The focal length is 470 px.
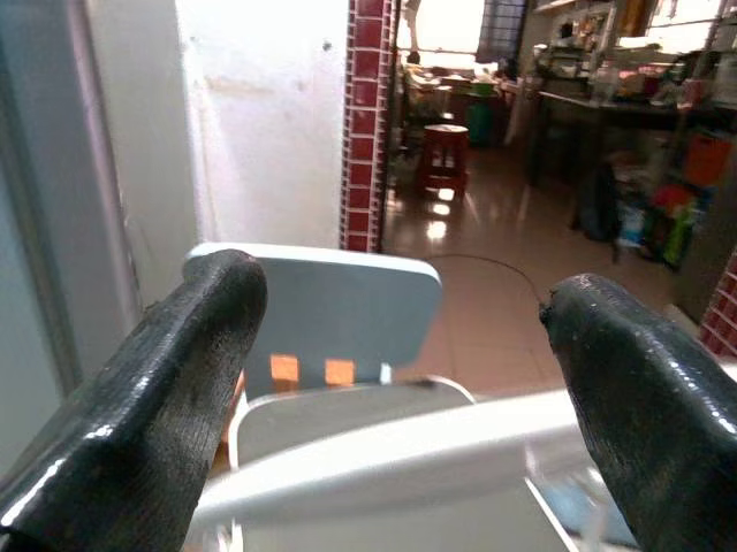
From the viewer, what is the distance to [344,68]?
2.819ft

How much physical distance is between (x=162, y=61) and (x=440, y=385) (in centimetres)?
73.9

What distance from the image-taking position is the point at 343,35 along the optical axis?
838 mm

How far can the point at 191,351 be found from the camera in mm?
68

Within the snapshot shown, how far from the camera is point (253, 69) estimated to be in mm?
877

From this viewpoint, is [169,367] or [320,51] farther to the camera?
[320,51]

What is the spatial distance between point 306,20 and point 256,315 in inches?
34.53

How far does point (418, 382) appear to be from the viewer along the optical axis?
74.5 centimetres

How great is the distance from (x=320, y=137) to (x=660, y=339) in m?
0.901

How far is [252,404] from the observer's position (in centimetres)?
70.5

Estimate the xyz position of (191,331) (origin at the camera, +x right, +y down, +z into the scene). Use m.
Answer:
(-0.027, 0.010, 0.071)

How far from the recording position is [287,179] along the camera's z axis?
96.3cm

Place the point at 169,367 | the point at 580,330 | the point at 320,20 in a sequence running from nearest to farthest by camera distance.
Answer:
the point at 169,367 → the point at 580,330 → the point at 320,20

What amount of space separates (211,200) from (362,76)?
1.372 ft

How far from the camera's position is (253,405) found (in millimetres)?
702

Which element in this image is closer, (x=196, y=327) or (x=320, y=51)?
(x=196, y=327)

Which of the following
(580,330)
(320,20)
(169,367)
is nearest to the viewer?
(169,367)

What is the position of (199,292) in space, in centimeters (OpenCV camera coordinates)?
(-2.9, 0.4, 8.0)

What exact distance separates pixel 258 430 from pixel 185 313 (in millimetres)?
635

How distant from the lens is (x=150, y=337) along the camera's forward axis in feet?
0.224

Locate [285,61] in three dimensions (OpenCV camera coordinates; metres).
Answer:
(-0.155, -0.392, 0.867)

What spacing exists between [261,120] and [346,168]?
19.2 cm

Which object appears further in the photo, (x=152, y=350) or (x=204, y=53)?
(x=204, y=53)
